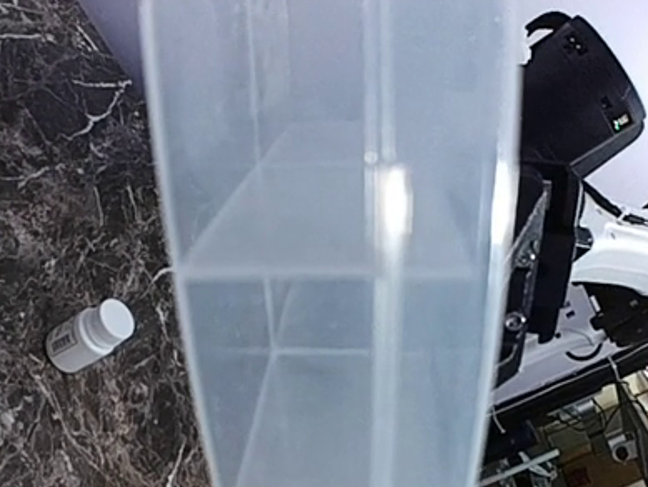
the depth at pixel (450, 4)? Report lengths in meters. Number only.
0.042
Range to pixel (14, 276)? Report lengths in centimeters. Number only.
35.9
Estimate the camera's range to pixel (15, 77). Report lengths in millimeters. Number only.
450
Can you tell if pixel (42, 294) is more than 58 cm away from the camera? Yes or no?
no
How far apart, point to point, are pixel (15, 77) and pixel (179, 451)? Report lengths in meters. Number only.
0.355
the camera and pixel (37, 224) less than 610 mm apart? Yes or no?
yes
